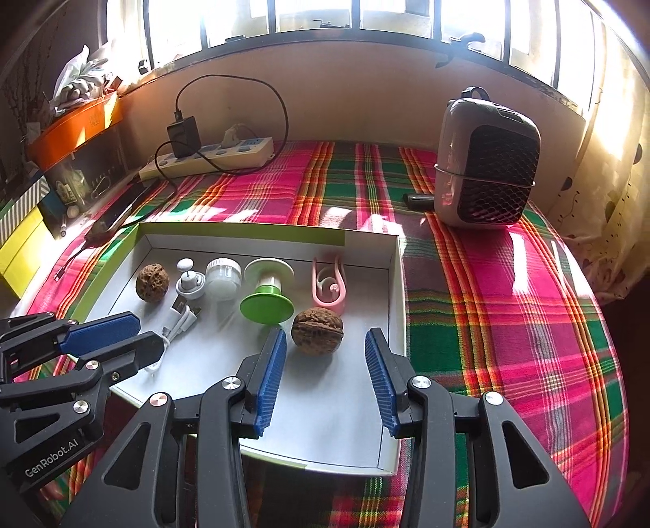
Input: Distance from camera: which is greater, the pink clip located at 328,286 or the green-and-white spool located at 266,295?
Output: the pink clip
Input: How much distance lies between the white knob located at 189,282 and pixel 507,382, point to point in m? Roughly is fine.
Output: about 0.23 metres
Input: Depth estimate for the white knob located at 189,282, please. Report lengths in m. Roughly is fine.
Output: about 0.16 metres
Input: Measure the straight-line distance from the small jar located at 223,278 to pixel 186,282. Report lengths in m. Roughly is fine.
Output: about 0.03 metres
